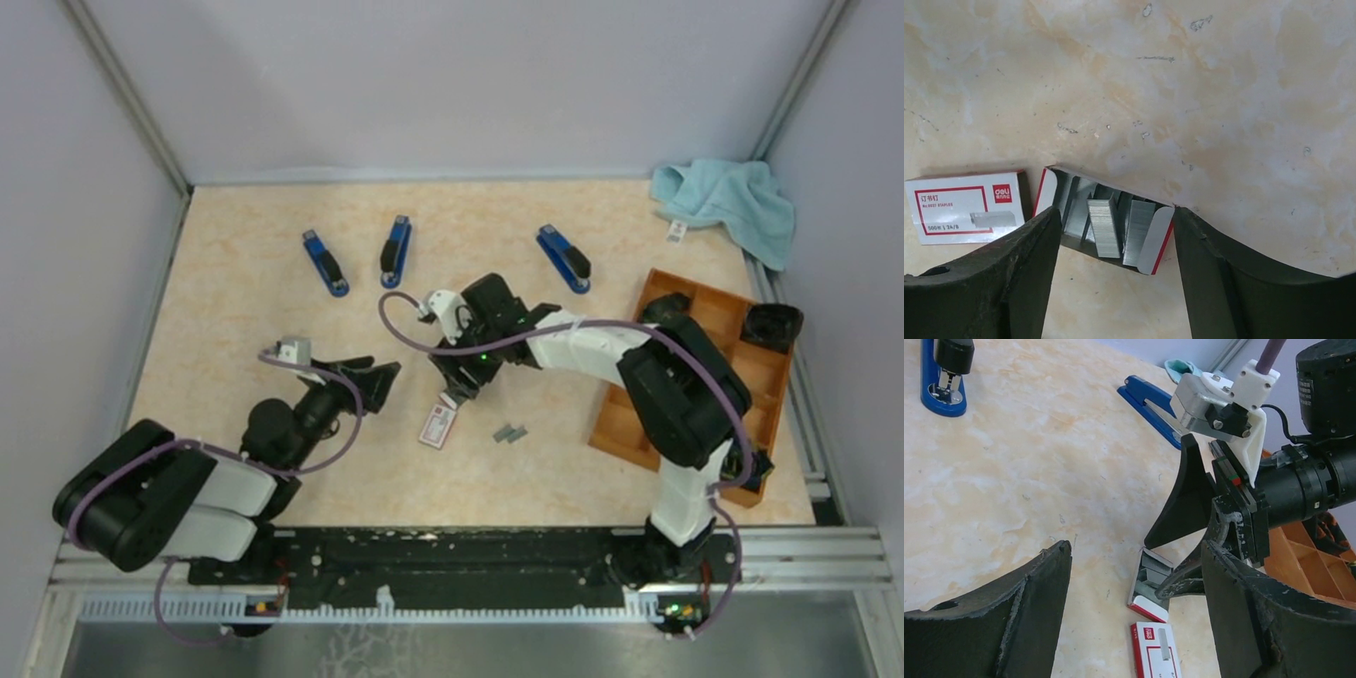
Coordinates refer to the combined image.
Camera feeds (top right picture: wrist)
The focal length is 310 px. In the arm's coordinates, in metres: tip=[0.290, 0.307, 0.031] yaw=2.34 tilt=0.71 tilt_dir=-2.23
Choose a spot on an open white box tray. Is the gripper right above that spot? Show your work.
Open white box tray: at (1148, 244)
Going straight down, the gripper lands at: (1120, 209)
Error right in the image ≈ 0.014 m
Error up in the image ≈ -0.018 m
Image right, in the arm's axes = (cos(yaw), sin(yaw)) = (cos(2.34), sin(2.34)) = (-0.696, 0.718)
Image up, in the arm's axes = (-sin(yaw), cos(yaw)) = (-0.718, -0.696)
Move = error right * image right + error up * image up = 0.014 * (-0.696, 0.718) + (-0.018) * (-0.718, -0.696) = (0.003, 0.023) m
Target = tip + move = (0.290, 0.307) + (0.003, 0.023) = (0.293, 0.330) m
Length of the move = sqrt(0.003^2 + 0.023^2) = 0.023 m
Lined up (within 0.02 m)? 0.023 >= 0.02, so no
